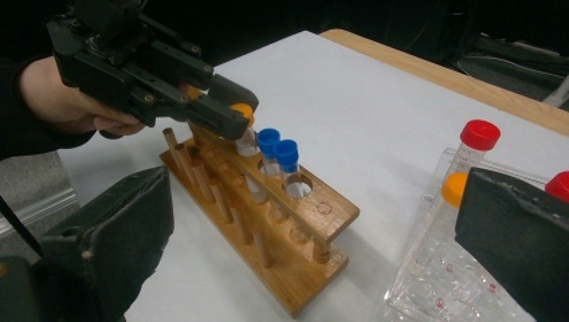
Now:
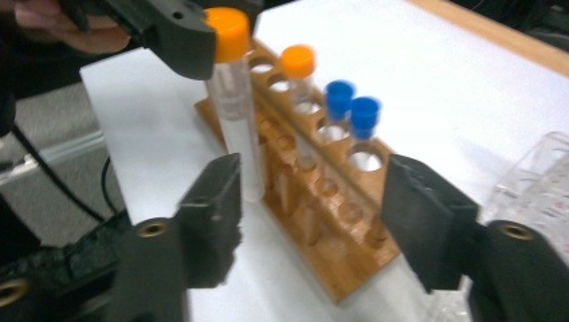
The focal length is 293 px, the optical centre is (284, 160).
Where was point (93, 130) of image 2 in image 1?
[64, 188]
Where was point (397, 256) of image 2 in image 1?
[344, 268]
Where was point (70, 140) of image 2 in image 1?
[40, 200]
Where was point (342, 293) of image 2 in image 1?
[296, 305]
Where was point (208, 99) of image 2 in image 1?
[170, 151]
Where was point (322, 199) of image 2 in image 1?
[276, 226]
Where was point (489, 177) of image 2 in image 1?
[418, 190]
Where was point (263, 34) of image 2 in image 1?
hidden
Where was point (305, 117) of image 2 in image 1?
[250, 159]
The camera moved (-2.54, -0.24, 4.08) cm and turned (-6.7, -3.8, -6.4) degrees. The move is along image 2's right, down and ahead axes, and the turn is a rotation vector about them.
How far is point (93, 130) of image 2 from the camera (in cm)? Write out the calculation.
In image 1: (64, 188)
Lens distortion: small
With the camera's turn undone = (64, 188) rotated by (6.7, 3.8, 6.4) degrees = (93, 131)
Parallax in y = 131 − 130 = 1 px, too small to triangulate
Depth by eye ≈ 123.7 cm
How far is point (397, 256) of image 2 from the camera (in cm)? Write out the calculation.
In image 1: (344, 268)
Lens distortion: small
With the camera's turn undone = (344, 268) rotated by (6.7, 3.8, 6.4) degrees = (352, 239)
Parallax in x = 352 − 397 = -45 px
Pixels from centre = 352 − 284 = 68 px
Depth = (focal length × move right − pixels from centre × move ahead) / parallax = (293 × (-2.54) − 68 × 4.08) / (-45) = (-744.22 − 277.44) / (-45) = -1021.66 / (-45) = 22.7 cm
